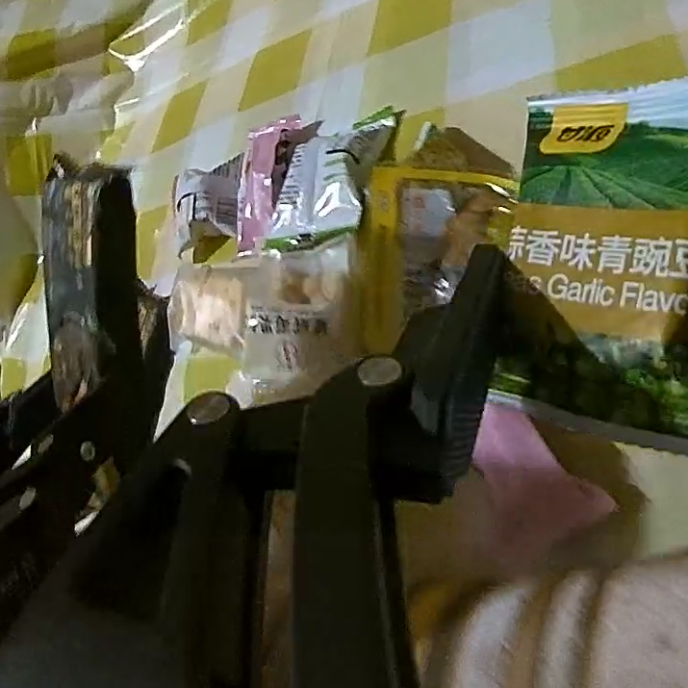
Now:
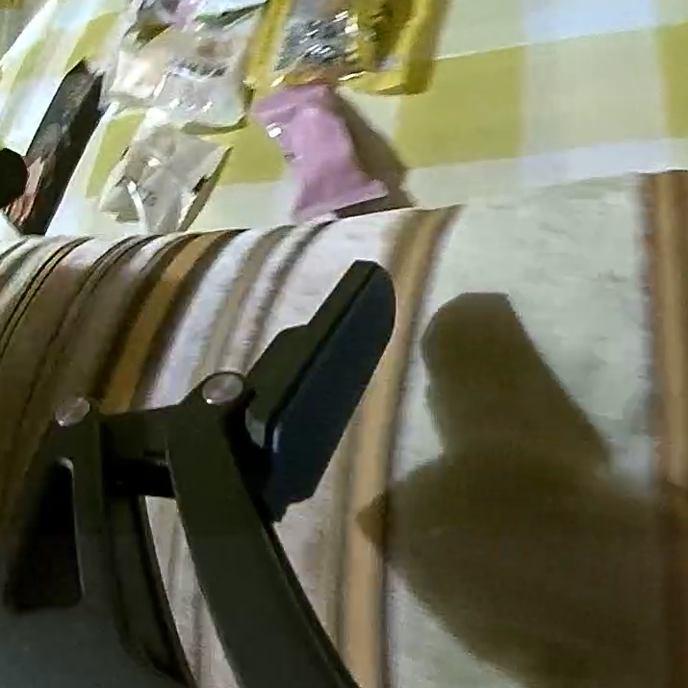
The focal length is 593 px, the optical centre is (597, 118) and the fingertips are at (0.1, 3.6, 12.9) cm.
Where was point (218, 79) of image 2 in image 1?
[321, 338]
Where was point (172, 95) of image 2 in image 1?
[263, 358]
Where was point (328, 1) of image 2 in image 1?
[450, 229]
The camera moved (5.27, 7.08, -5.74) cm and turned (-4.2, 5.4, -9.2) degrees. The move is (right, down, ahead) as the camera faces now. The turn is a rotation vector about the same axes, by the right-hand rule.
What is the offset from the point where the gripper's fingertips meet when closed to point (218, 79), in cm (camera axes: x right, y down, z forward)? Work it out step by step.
Same point in image 1: (321, 338)
Lens distortion: too large to triangulate
Depth ≈ 25.3 cm
Right of the camera ≈ -19.0 cm
Down from the camera ≈ -2.0 cm
Offset = (right, down, depth) - fingertips = (-19.0, -2.0, 25.3) - (0.1, 3.6, 12.9) = (-19.1, -5.6, 12.4) cm
Between the fingers? no
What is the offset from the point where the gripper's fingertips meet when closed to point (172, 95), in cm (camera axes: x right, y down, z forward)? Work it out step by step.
Same point in image 1: (263, 358)
Lens distortion: too large to triangulate
Depth ≈ 25.1 cm
Right of the camera ≈ -22.1 cm
Down from the camera ≈ -1.2 cm
Offset = (right, down, depth) - fingertips = (-22.1, -1.2, 25.1) - (0.1, 3.6, 12.9) = (-22.2, -4.8, 12.2) cm
Between the fingers? no
